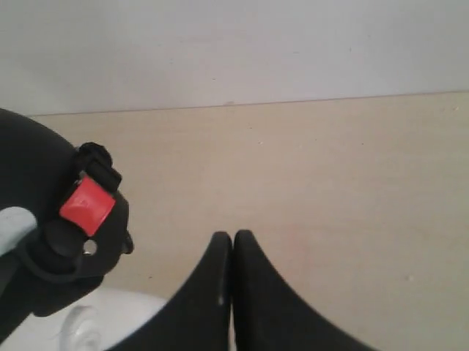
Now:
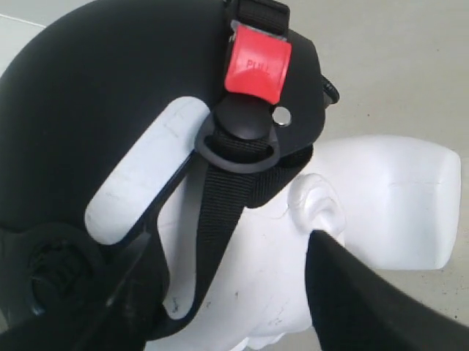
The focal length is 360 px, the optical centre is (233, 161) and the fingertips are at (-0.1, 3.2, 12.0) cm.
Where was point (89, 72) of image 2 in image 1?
out of view
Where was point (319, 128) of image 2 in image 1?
[113, 265]
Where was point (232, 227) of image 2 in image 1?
[14, 326]
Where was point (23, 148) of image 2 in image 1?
out of view
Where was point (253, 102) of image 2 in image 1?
[75, 230]
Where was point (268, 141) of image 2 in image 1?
[74, 262]
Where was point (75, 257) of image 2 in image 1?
out of view
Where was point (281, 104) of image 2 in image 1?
[93, 238]
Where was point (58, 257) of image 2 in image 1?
out of view
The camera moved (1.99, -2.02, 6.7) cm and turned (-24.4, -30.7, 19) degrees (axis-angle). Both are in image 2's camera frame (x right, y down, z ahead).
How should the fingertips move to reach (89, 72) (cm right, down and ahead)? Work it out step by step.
Same point in image 1: out of view, so can't triangulate
Estimated depth ≈ 15.6 cm
Right of the camera = (x − centre x) × depth ÷ focal length = (89 − 233) × 15.6 ÷ 360 = -6.2 cm
Down from the camera = (y − centre y) × depth ÷ focal length = (72 − 161) × 15.6 ÷ 360 = -3.9 cm
Offset = (right, down, depth) − fingertips = (-6.2, -3.9, 15.6) − (-0.1, 3.2, 12.0) = (-6.1, -7.1, 3.6) cm
If I closed now, would that point be between the fingertips? no
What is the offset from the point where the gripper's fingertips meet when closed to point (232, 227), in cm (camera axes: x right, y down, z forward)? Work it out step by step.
Same point in image 1: (14, 326)
Lens distortion: small
Without the rotation = (14, 326) rotated by (24.4, 30.7, -19) degrees = (265, 173)
Shift in y = 173 − 227 = -54 px
Pixels from centre = 173 − 161 = 12 px
Depth = (focal length × move down − pixels from centre × move ahead) ÷ shift = (360 × (-2.02) − 12 × 6.7) ÷ (-54) = (-727.2 − 80.4) ÷ (-54) = -807.6 ÷ (-54) = 15.0 cm
Right of the camera = (x − centre x) × depth ÷ focal length = (232 − 233) × 15.0 ÷ 360 = 0.0 cm
Down from the camera = (y − centre y) × depth ÷ focal length = (227 − 161) × 15.0 ÷ 360 = 2.8 cm
Offset = (right, down, depth) − fingertips = (0.0, 2.8, 15.0) − (-0.1, 3.2, 12.0) = (0.1, -0.4, 3.0) cm
If I closed now, would that point be between the fingertips? no
